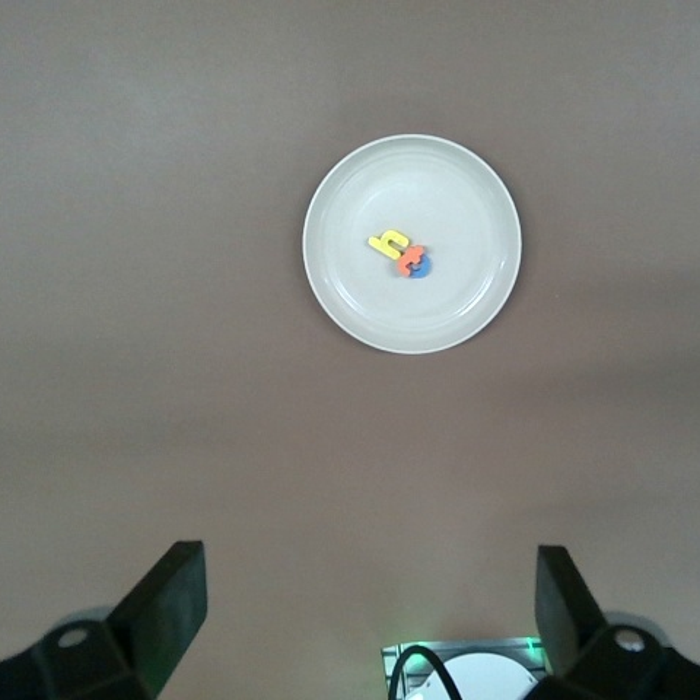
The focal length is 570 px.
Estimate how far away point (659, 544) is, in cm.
63.1
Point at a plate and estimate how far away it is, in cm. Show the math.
Position in the image: (417, 193)
Edge pixels: (412, 134), (412, 353)
Size in the image = 353 - 134 = 219 px
Real size: about 19.9 cm
Distance = focal length * real size / size in the image = 570 * 19.9 / 219 = 51.8 cm
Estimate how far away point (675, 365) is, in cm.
56.5
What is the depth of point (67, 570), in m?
0.662
